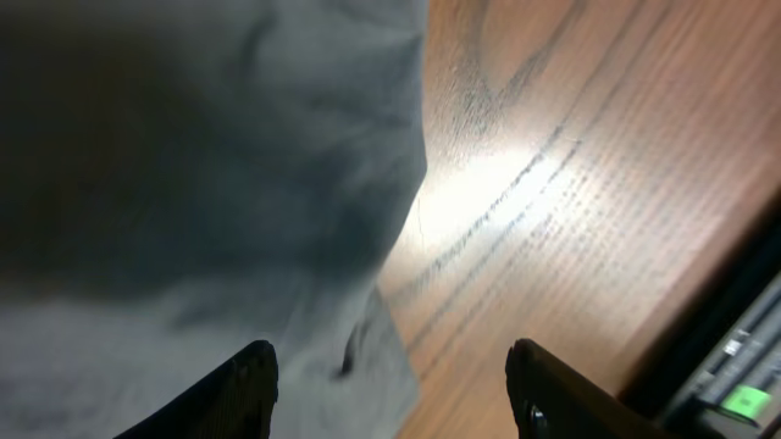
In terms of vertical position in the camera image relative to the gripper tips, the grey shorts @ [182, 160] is further up.
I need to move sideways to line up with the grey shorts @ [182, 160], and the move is 69 millimetres to the left.
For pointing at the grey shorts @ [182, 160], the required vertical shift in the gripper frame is up.
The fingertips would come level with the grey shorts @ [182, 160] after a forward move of 54 millimetres.
